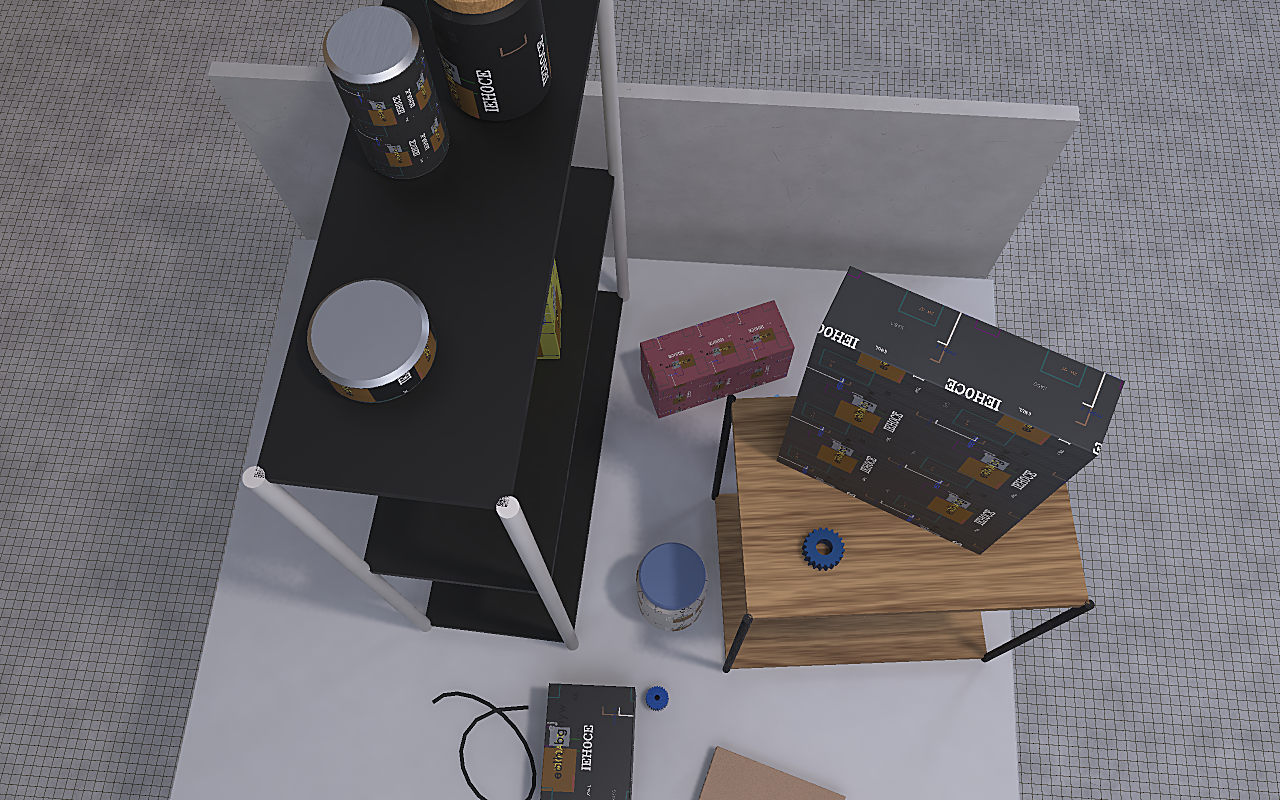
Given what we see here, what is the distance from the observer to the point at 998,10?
259.4 cm

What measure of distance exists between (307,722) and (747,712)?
0.512 meters

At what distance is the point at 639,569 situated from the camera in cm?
117.6

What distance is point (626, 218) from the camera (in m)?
1.448

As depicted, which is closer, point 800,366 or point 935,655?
point 935,655

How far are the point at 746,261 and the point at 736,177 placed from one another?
0.697 ft

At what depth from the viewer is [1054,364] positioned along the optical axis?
28.95 inches

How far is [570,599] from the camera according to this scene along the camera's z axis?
50.70 inches

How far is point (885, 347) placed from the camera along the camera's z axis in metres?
0.742

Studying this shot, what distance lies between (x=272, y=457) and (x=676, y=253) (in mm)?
873

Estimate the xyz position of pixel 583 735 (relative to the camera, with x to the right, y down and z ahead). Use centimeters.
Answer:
(-6.1, 36.3, 116.3)

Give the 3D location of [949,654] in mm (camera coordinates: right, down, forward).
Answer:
(362, 297, 1255)

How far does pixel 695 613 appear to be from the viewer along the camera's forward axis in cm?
122.7

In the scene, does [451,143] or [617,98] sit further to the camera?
[617,98]

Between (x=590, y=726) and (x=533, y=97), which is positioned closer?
(x=533, y=97)

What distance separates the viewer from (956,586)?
964 millimetres

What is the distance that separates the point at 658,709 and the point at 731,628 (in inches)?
5.02
